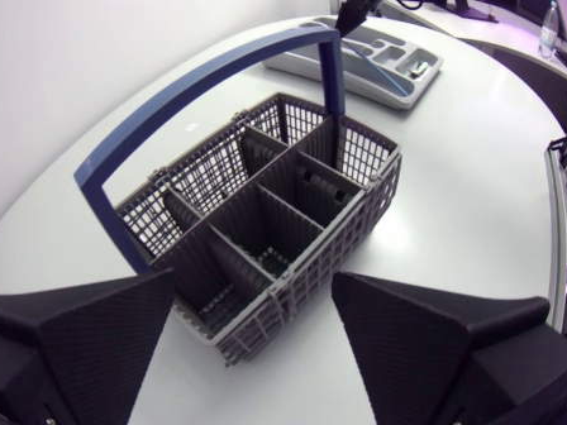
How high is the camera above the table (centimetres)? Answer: ~28.0 cm
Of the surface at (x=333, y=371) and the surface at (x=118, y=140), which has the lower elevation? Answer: the surface at (x=333, y=371)
